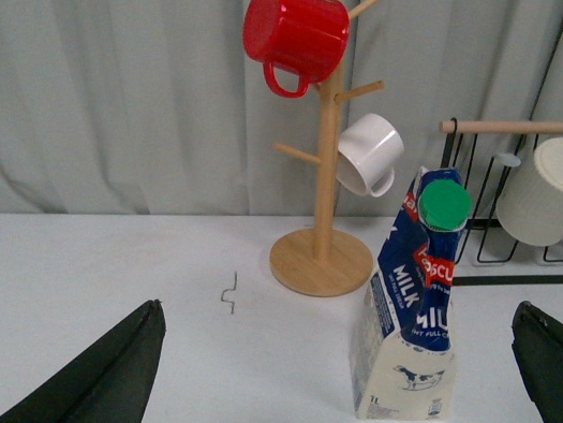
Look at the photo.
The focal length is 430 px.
Test item: indicate whether the white cup near <371, 144> is located left or right of the gripper.
right
Robot, is the wooden mug tree near <319, 261> under 50 cm from your finger tips? Answer yes or no.
yes
Need the left-right offset of the green cap near <445, 202> wrt the fingertips.
I'd say 8.5 cm right.
Does the TCP fall short of the green cap near <445, 202> after 7.4 cm along its heading? Answer yes or no.
yes
Teleop check — nudging the hand 20 cm forward, would it still be short of the white cup near <371, 144>? Answer yes or no.
yes
